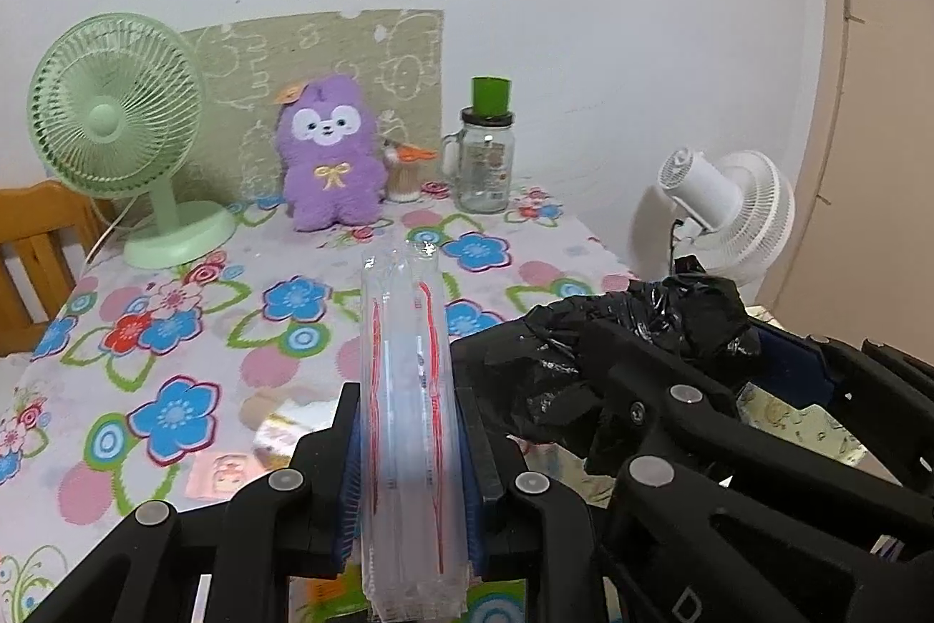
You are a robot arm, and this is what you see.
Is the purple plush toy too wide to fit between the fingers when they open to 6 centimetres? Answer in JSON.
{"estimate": true}
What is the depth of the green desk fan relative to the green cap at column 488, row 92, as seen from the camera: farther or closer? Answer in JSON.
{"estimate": "closer"}
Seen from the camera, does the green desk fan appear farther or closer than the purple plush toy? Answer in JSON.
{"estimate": "closer"}
